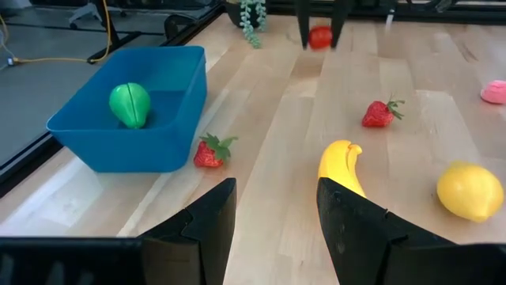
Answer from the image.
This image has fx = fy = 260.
Query: Figure out whether the lemon located at (470, 188) lies left or right of the hand.
A: right
B: left
Result: A
Query: how far ahead along the gripper direction is the strawberry located at (213, 151)
A: 23.3 centimetres
B: 14.7 centimetres
C: 37.1 centimetres
D: 9.3 centimetres
Result: B
Query: how far do I still have to push forward to be even with the banana
A: 12.0 centimetres
B: 25.1 centimetres
Result: A
Query: Moving forward 12 centimetres along where it's aimed, does the hand stay short of the lemon located at (470, 188)?
A: Yes
B: No
Result: B
